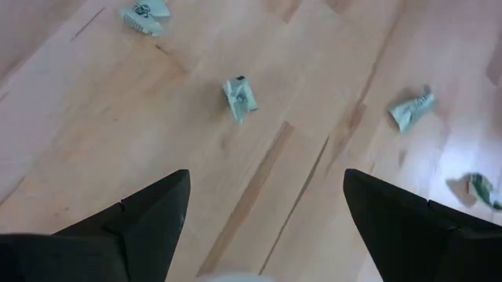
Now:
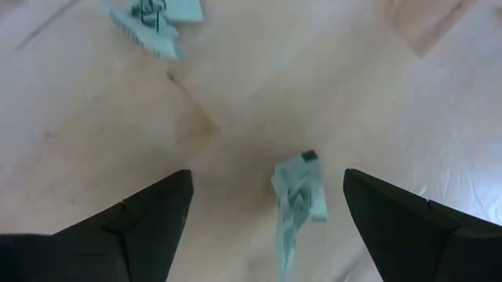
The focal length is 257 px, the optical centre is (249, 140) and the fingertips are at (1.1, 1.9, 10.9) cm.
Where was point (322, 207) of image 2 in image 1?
[253, 102]
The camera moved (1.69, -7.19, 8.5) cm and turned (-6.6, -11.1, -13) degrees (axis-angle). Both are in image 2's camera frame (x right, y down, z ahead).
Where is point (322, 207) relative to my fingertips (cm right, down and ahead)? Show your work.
In image 1: (253, 102)
Lens distortion: small
With the camera's turn undone = (253, 102) rotated by (6.6, 11.1, 13) degrees = (316, 78)
Parallax in y = 78 - 207 = -129 px
Pixels from centre = 78 - 140 = -62 px
Depth = (focal length × move down - pixels from centre × move ahead) / parallax = (257 × (-7.19) - (-62) × 8.5) / (-129) = (-1847.83 - (-527)) / (-129) = -1320.83 / (-129) = 10.2 cm
Right of the camera = (x - centre x) × depth / focal length = (322 - 249) × 10.2 / 257 = 2.9 cm
Down from the camera = (y - centre y) × depth / focal length = (207 - 140) × 10.2 / 257 = 2.7 cm
Offset = (right, down, depth) - fingertips = (2.9, 2.7, 10.2) - (1.1, 1.9, 10.9) = (1.8, 0.8, -0.7) cm
Between the fingers? yes
